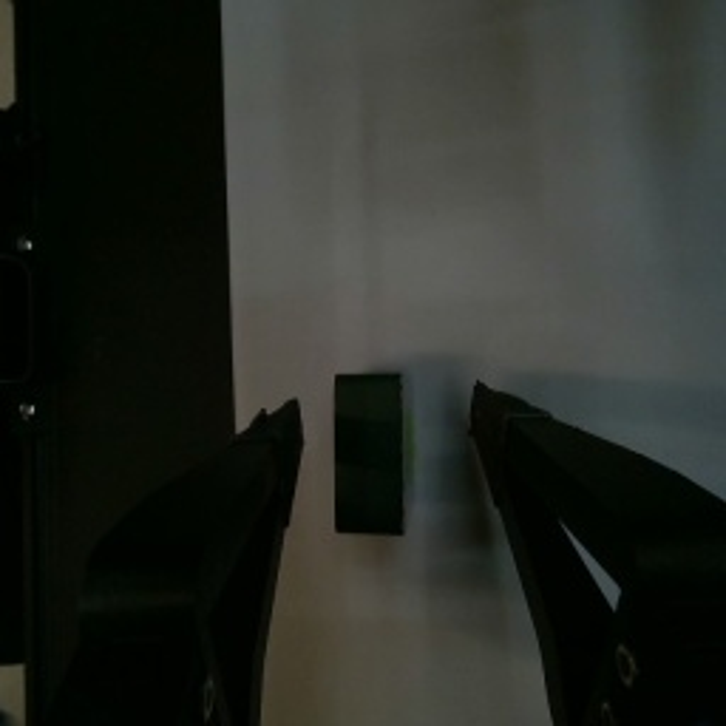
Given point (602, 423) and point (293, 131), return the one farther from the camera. point (293, 131)
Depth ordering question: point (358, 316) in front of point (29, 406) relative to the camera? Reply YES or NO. YES.
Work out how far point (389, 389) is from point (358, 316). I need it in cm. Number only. 3.9
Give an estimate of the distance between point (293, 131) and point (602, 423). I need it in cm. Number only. 14.1
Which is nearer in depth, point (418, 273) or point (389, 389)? point (389, 389)
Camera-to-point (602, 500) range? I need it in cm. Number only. 7.9
